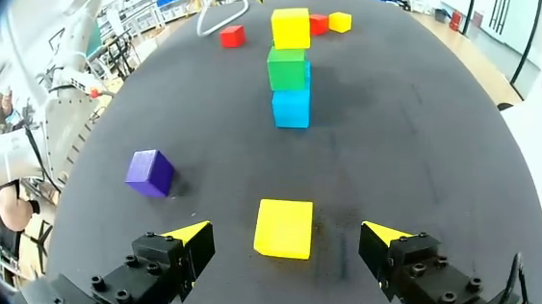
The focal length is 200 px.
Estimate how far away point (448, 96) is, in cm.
20.5
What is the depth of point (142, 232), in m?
0.129
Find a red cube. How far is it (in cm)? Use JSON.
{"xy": [233, 36], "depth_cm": 27.5}
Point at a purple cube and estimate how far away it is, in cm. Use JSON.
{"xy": [149, 174], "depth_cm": 12.8}
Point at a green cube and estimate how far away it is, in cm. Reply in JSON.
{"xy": [286, 63], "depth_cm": 14.6}
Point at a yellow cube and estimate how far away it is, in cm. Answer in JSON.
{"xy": [284, 220], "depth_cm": 10.9}
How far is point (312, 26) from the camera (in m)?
0.294
